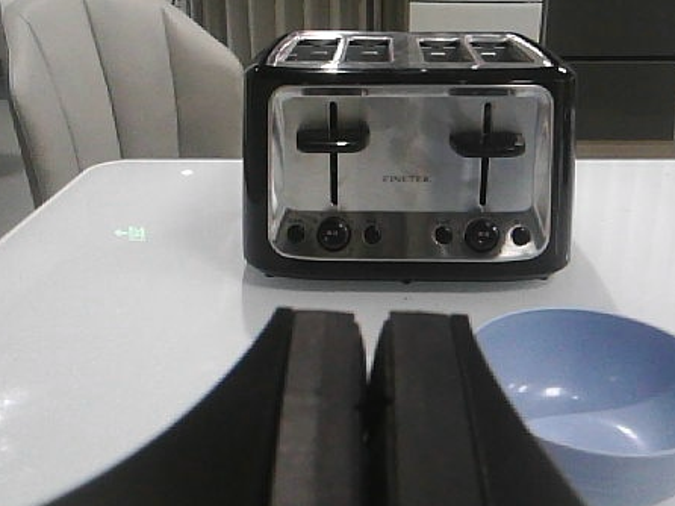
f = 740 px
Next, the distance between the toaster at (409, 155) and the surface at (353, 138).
4.6 cm
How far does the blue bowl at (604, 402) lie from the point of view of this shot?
43.1 cm
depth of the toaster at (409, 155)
55.7 cm
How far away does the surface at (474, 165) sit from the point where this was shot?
55.8 cm
